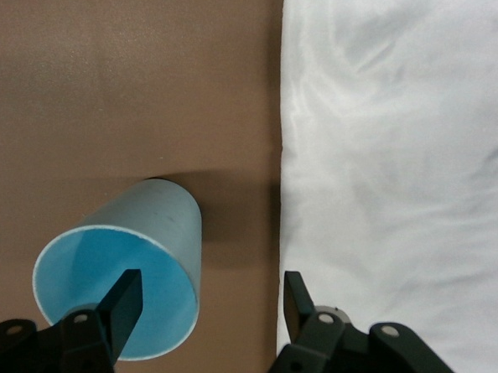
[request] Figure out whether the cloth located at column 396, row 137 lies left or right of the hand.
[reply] Right.
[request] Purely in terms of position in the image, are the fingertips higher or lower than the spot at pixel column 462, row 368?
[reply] Higher.
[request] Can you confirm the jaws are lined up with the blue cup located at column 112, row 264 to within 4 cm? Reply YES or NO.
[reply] NO.
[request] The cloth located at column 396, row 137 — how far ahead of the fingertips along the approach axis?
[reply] 30 mm.
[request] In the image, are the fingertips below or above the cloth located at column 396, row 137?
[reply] Below.
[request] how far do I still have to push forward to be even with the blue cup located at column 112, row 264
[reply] 32 mm.
